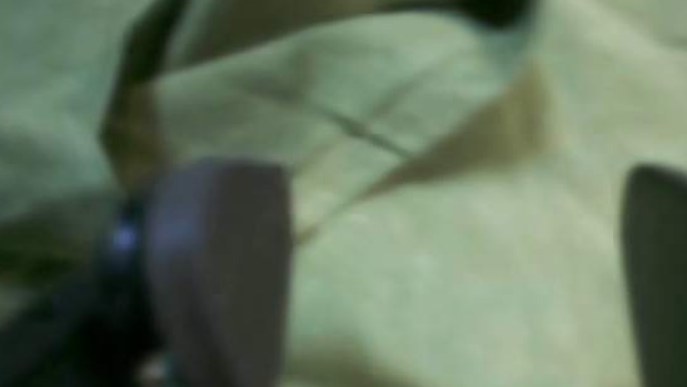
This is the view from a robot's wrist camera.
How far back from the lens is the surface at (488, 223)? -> About 19.4 cm.
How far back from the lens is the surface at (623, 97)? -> About 20.6 cm.
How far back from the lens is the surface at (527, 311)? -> About 19.0 cm.
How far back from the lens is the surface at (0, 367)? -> About 7.0 cm.
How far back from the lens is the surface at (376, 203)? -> About 19.1 cm.
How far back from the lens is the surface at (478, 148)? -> About 19.6 cm.
